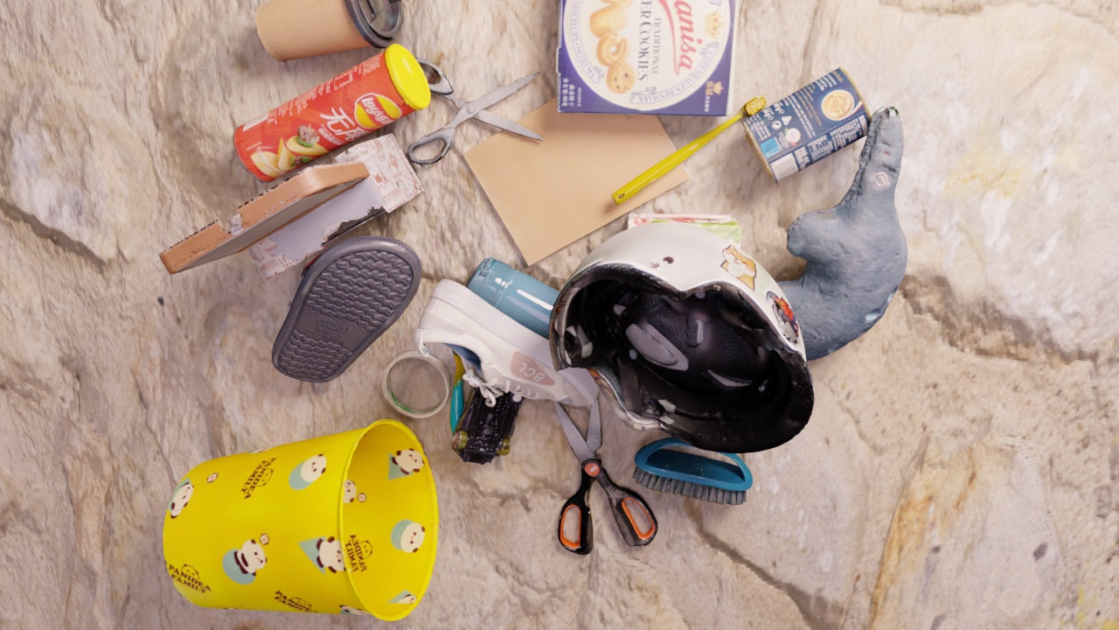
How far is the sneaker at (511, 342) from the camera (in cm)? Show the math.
Opposite edges: (428, 300), (592, 404)
Actual size parallel to the image plane ≈ 21.6 cm
Apparent size = √((592 - 428)² + (404 - 300)²) = 194 px
Focal length ≈ 800 px
Distance from the camera = focal length × actual size / apparent size = 800 × 21.6 / 194 = 89.1 cm
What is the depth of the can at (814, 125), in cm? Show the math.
Opposite edges: (756, 152), (862, 96)
Actual size parallel to the image plane ≈ 12.2 cm
Apparent size = √((862 - 756)² + (152 - 96)²) = 120 px
Distance from the camera = focal length × actual size / apparent size = 800 × 12.2 / 120 = 81.3 cm
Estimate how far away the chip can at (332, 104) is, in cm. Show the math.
Opposite edges: (241, 161), (422, 69)
Actual size parallel to the image plane ≈ 22.0 cm
Apparent size = √((422 - 241)² + (161 - 69)²) = 203 px
Distance from the camera = focal length × actual size / apparent size = 800 × 22.0 / 203 = 86.7 cm
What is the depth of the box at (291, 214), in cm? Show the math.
Opposite edges: (172, 273), (400, 146)
Actual size parallel to the image plane ≈ 26.6 cm
Apparent size = √((400 - 172)² + (273 - 146)²) = 261 px
Distance from the camera = focal length × actual size / apparent size = 800 × 26.6 / 261 = 81.5 cm
